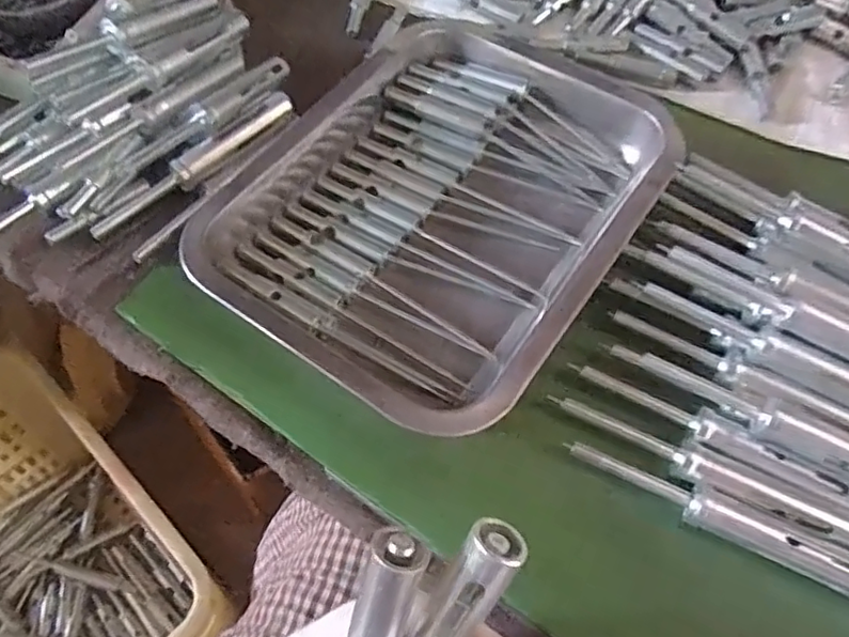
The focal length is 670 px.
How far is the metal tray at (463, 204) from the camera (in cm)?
37.8
